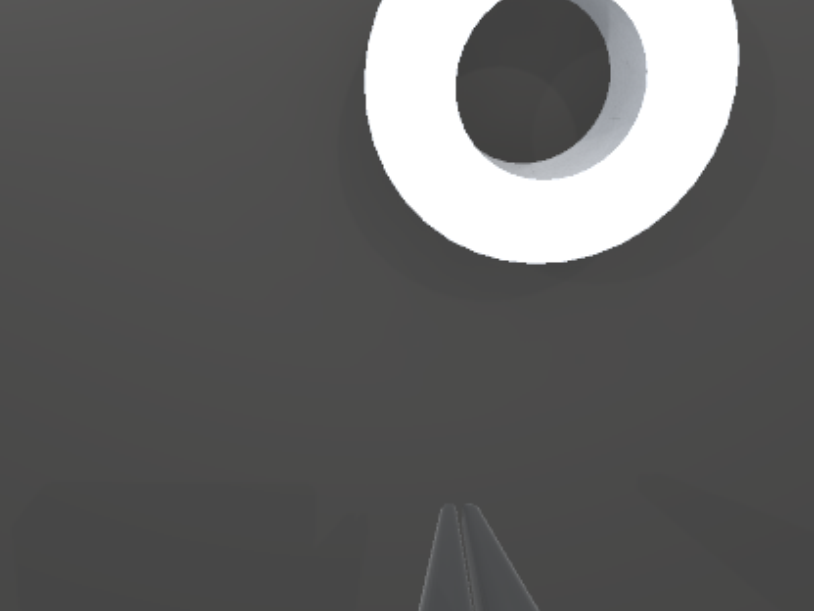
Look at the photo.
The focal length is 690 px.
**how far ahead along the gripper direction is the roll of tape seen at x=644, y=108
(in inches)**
1.4

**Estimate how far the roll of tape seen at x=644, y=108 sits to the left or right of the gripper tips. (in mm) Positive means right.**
+33

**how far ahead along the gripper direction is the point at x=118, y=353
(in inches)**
2.1

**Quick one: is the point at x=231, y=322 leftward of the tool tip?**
yes

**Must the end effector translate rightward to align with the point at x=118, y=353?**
no

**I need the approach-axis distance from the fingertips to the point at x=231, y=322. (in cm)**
5.3

